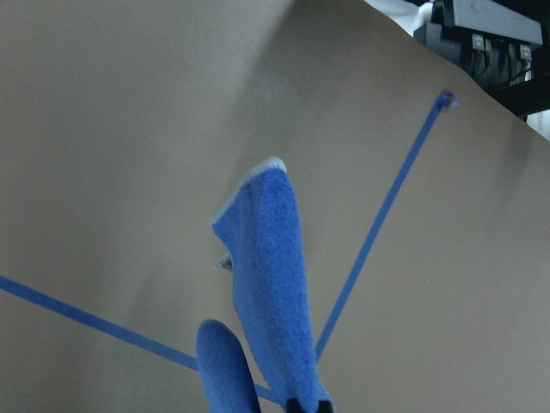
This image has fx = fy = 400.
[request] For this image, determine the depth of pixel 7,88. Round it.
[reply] Close to 0.33 m.
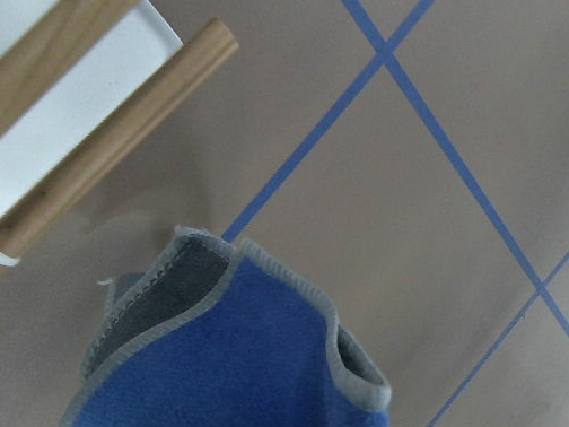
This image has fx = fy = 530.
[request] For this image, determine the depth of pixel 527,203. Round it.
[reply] Close to 0.52 m.
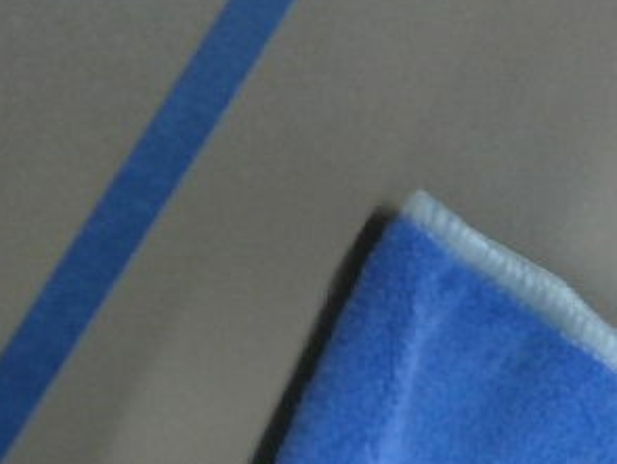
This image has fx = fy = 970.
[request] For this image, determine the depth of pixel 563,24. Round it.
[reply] Close to 0.20 m.
